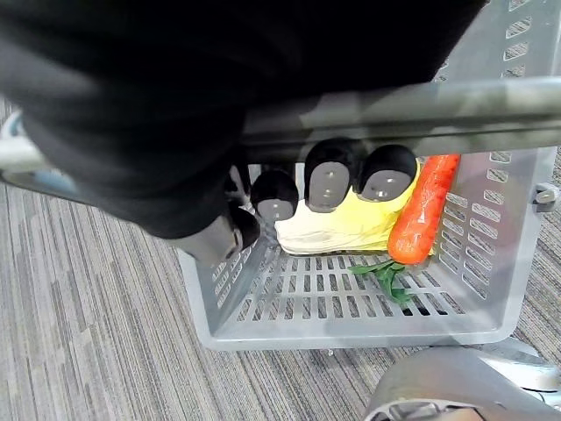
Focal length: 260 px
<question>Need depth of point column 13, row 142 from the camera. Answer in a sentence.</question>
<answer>The distance from the camera to point column 13, row 142 is 3.5 in.</answer>
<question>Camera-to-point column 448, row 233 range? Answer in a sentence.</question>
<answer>Seen from the camera, point column 448, row 233 lies at a depth of 11.6 in.</answer>
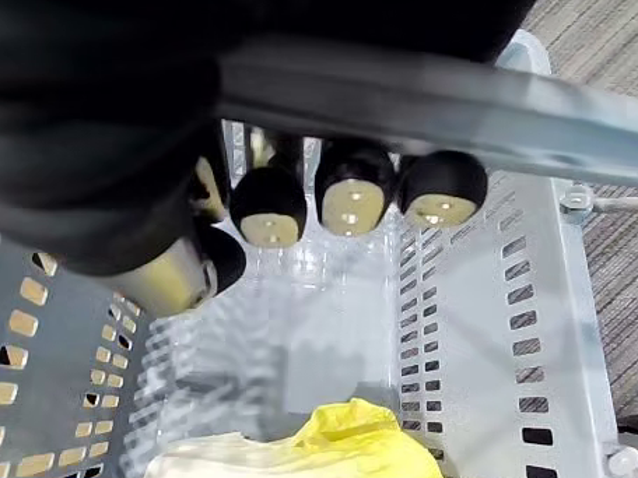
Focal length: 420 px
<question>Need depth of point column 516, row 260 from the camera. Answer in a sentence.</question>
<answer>The distance from the camera to point column 516, row 260 is 8.8 in.</answer>
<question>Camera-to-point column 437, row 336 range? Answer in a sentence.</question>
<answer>Seen from the camera, point column 437, row 336 lies at a depth of 11.2 in.</answer>
